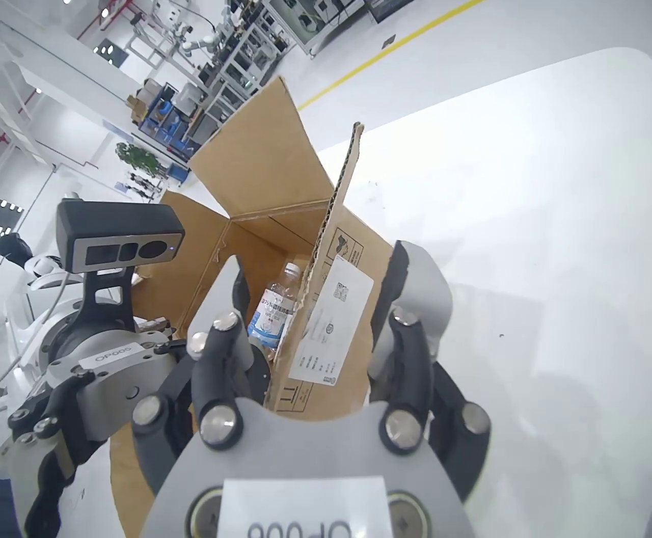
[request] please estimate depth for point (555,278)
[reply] 0.221 m
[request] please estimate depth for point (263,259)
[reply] 0.541 m
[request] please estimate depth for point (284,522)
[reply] 0.044 m
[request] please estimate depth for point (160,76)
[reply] 4.909 m
